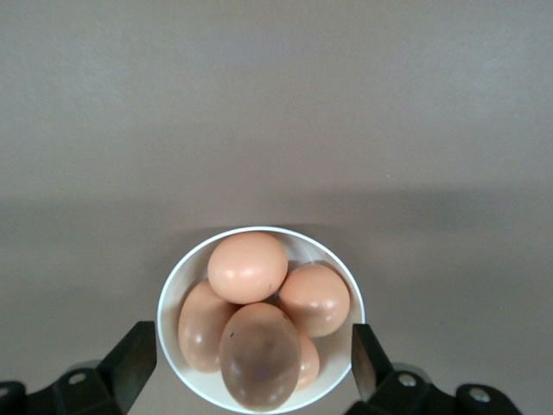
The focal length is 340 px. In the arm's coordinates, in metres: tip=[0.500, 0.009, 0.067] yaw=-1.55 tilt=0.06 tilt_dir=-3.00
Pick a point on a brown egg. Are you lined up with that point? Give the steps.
Brown egg: at (260, 341)
Spot straight below the gripper: (256, 329)
Gap right in the picture ≈ 0.002 m
Gap up in the picture ≈ -0.004 m
Picture right, in the arm's axes = (cos(yaw), sin(yaw)) = (cos(-1.55), sin(-1.55)) = (0.021, -1.000)
Picture up, in the arm's axes = (-sin(yaw), cos(yaw)) = (1.000, 0.021)
Move = gap right × picture right + gap up × picture up = 0.002 × (0.021, -1.000) + (-0.004) × (1.000, 0.021) = (-0.004, -0.002) m
Target = tip + move = (0.500, 0.009) + (-0.004, -0.002) = (0.496, 0.007) m
Length of the move = √((-0.004)² + (-0.002)²) = 0.004 m
Lined up (within 0.02 m)? 0.004 < 0.02, so yes
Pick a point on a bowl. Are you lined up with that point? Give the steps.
Bowl: at (304, 250)
Spot straight below the gripper: (256, 329)
Gap right in the picture ≈ 0.028 m
Gap up in the picture ≈ 0.025 m
Picture right, in the arm's axes = (cos(yaw), sin(yaw)) = (cos(-1.55), sin(-1.55)) = (0.021, -1.000)
Picture up, in the arm's axes = (-sin(yaw), cos(yaw)) = (1.000, 0.021)
Move = gap right × picture right + gap up × picture up = 0.028 × (0.021, -1.000) + 0.025 × (1.000, 0.021) = (0.026, -0.027) m
Target = tip + move = (0.500, 0.009) + (0.026, -0.027) = (0.526, -0.018) m
Length of the move = √(0.026² + (-0.027)²) = 0.037 m
Lined up (within 0.02 m)? 0.037 ≥ 0.02, so no
